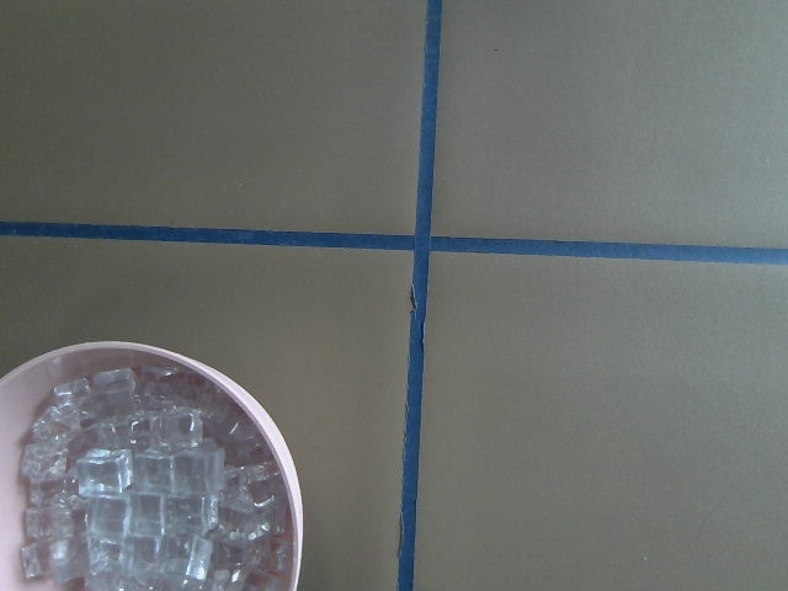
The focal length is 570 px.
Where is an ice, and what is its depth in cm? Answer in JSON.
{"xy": [105, 473], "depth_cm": 33.2}
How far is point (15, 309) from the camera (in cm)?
40.4
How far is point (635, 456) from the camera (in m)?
0.369
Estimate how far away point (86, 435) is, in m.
0.343
